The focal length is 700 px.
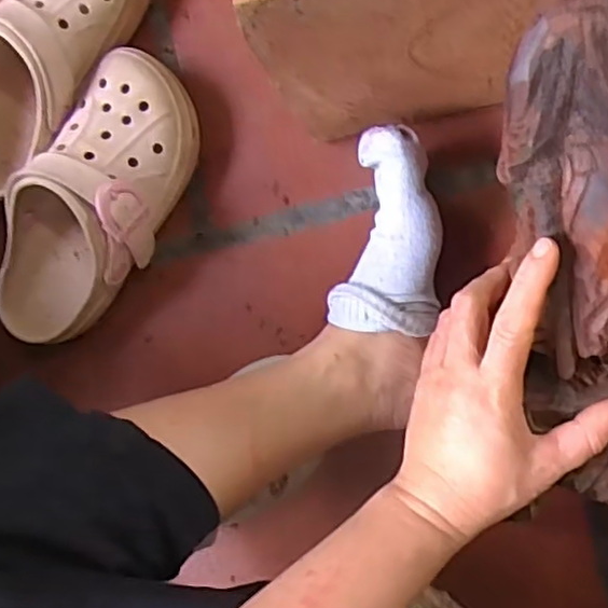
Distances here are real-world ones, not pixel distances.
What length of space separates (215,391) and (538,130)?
0.27 metres

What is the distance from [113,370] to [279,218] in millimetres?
202

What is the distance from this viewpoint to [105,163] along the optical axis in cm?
53.7

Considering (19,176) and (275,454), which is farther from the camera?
(19,176)

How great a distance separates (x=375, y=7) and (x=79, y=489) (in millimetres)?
306

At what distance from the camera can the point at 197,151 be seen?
57.1 cm

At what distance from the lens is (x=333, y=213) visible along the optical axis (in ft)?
1.84

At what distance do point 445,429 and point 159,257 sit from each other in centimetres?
32.1

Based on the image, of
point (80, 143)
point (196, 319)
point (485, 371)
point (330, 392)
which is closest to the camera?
point (485, 371)

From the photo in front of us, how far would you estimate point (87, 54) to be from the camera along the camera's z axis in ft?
1.81

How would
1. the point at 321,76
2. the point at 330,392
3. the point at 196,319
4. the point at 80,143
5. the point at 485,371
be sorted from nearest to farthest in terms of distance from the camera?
the point at 485,371
the point at 321,76
the point at 330,392
the point at 80,143
the point at 196,319

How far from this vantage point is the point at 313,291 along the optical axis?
574 mm

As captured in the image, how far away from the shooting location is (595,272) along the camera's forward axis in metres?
0.35

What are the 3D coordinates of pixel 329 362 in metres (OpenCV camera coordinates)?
(0.018, 0.041, 0.488)

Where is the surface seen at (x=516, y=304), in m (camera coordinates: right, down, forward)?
(0.106, 0.000, 0.342)

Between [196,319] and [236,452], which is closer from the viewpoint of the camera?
[236,452]

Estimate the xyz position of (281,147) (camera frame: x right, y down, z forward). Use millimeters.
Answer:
(-18, -128, 564)

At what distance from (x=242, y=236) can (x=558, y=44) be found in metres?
0.33

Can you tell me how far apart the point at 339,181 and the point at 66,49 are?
23.5 cm

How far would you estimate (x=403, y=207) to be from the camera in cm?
47.2

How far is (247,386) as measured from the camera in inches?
18.85

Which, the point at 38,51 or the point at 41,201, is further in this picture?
the point at 41,201

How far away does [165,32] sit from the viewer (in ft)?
1.91
